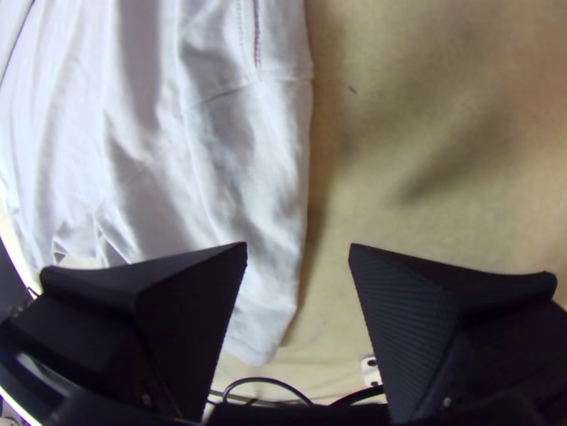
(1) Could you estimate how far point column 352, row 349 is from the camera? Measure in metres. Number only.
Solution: 0.182
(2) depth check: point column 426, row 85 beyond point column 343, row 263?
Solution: no
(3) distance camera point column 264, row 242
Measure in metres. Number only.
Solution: 0.133
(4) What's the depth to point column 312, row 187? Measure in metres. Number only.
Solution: 0.127
